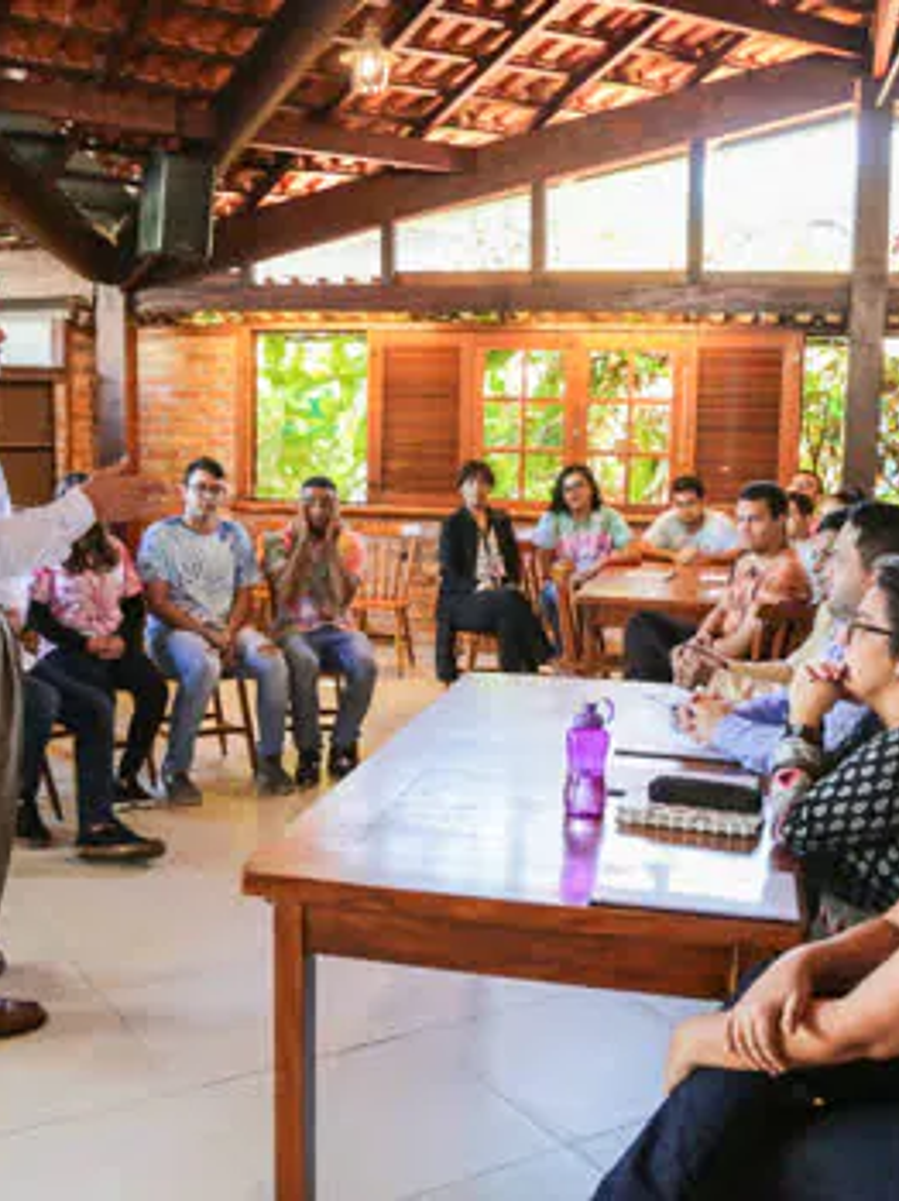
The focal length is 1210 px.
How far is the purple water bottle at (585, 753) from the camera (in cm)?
220.5
